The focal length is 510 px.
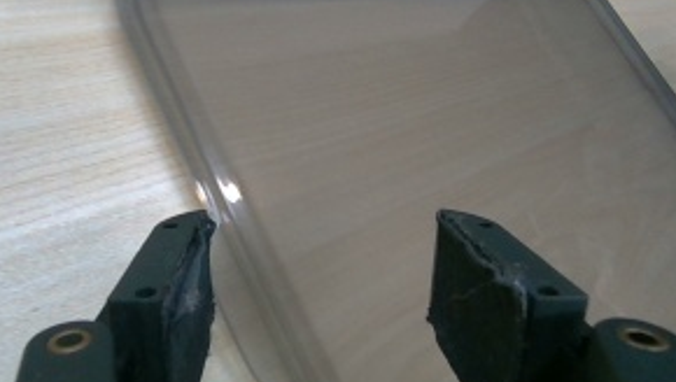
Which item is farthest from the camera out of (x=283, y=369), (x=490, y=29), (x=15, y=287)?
(x=490, y=29)

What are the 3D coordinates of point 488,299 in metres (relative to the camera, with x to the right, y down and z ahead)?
(0.023, 0.017, 0.081)

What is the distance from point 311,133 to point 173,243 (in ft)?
0.288

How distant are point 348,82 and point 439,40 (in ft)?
0.221

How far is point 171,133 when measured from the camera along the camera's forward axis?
0.135 metres

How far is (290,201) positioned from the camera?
146 millimetres

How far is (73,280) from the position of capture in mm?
104

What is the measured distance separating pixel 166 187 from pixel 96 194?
1.8cm

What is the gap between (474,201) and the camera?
7.58 inches

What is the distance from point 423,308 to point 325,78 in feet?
0.276

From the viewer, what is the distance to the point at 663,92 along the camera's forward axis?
341 millimetres

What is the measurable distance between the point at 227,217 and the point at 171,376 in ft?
0.227

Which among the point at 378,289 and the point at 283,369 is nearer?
the point at 283,369

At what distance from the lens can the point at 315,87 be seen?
0.174m

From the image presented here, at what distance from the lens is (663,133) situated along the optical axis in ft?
1.043

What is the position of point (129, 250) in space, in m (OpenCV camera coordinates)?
(-0.049, 0.014, 0.114)

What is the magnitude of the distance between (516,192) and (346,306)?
0.102 m

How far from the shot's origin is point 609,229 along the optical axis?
0.771 feet

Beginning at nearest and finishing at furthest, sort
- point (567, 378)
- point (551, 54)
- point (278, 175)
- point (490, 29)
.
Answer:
1. point (567, 378)
2. point (278, 175)
3. point (490, 29)
4. point (551, 54)

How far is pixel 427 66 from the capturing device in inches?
8.51

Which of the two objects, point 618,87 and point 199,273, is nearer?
point 199,273

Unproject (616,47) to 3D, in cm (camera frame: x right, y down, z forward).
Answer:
(17.4, -9.0, 34.2)

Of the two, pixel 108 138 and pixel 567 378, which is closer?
pixel 567 378
